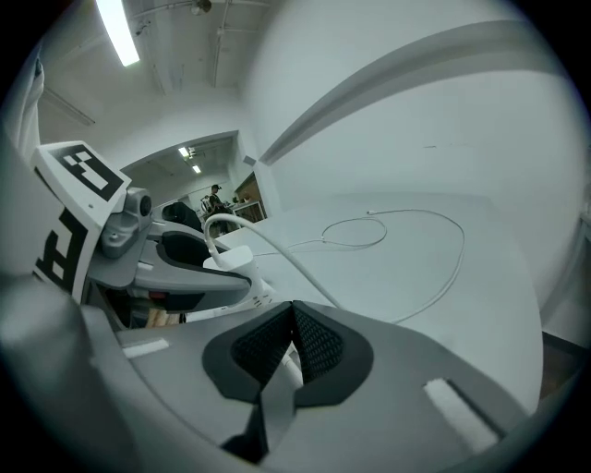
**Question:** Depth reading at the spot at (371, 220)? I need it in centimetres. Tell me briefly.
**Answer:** Close to 40.6cm.

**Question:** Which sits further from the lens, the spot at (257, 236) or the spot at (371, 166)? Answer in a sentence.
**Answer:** The more distant is the spot at (371, 166).

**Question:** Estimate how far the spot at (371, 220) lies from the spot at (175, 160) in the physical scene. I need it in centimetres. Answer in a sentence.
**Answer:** They're about 611.0cm apart.

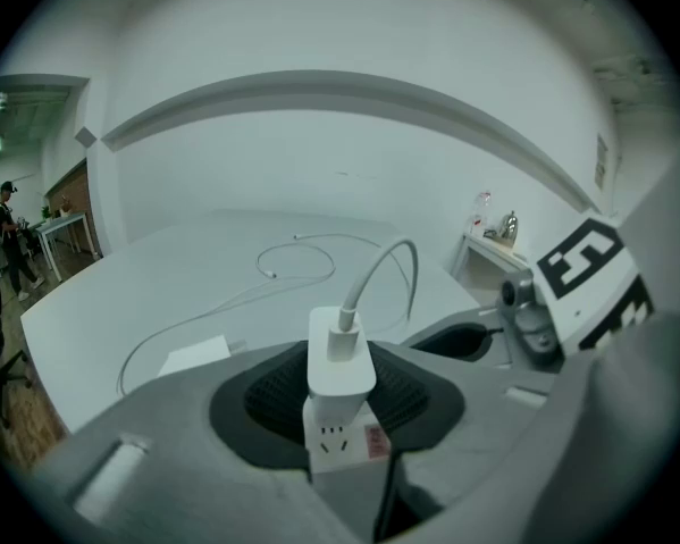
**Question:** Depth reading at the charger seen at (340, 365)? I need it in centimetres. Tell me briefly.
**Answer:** Close to 8.9cm.

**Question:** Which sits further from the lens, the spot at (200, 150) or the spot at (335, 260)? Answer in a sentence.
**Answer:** The more distant is the spot at (200, 150).

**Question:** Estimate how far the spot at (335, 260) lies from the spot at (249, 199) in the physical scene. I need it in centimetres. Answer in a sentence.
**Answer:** They're about 87.8cm apart.

